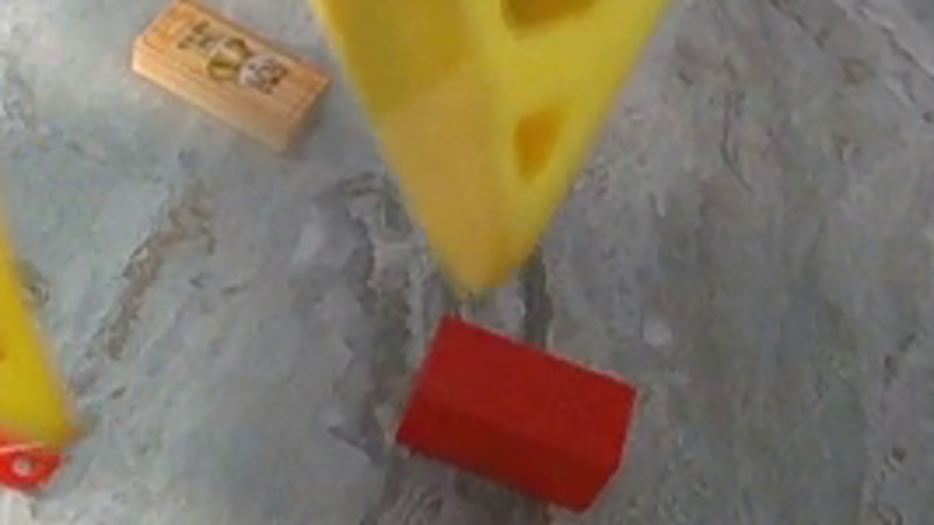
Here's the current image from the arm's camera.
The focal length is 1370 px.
the red block width, estimated: 1.5 inches
length estimate for the red block: 2.4 inches
